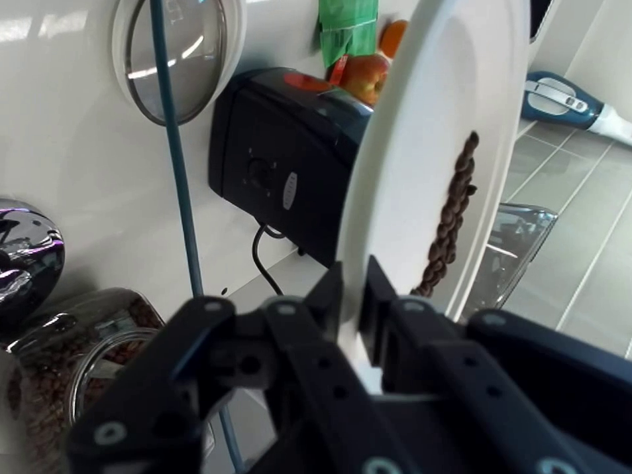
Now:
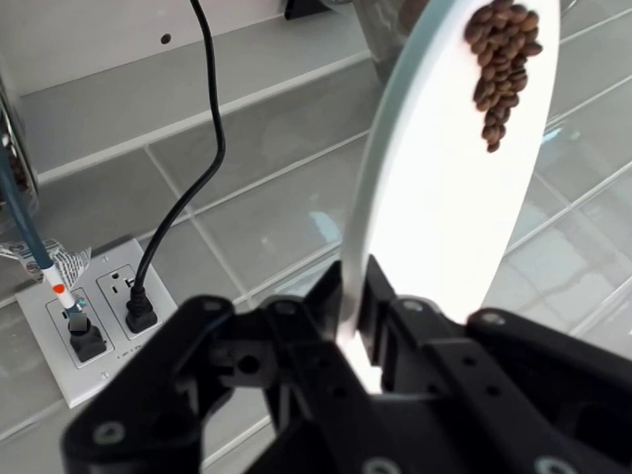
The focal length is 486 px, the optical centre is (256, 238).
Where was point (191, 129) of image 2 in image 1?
hidden
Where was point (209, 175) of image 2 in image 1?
hidden
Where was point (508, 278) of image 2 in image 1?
hidden
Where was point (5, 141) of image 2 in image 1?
hidden
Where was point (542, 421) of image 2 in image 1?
on the gripper
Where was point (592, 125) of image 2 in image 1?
[533, 281]
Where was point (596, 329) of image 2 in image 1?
hidden
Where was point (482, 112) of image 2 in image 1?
hidden
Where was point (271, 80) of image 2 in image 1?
hidden
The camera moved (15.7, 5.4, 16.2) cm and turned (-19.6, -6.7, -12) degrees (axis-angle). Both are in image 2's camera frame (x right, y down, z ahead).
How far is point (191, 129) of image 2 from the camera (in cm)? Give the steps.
Same point in image 1: hidden, so can't triangulate
Depth ≈ 55.0 cm
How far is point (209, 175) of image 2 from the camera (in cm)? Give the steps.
Same point in image 1: hidden, so can't triangulate
Depth ≈ 41.2 cm
